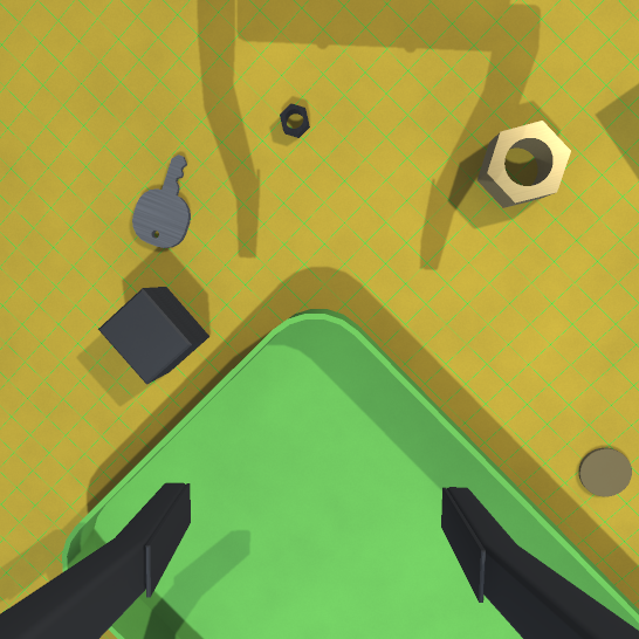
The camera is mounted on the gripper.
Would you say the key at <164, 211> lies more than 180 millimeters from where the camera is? Yes.
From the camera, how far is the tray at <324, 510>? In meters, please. 0.243 meters.
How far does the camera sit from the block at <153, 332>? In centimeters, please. 21.2 centimeters.
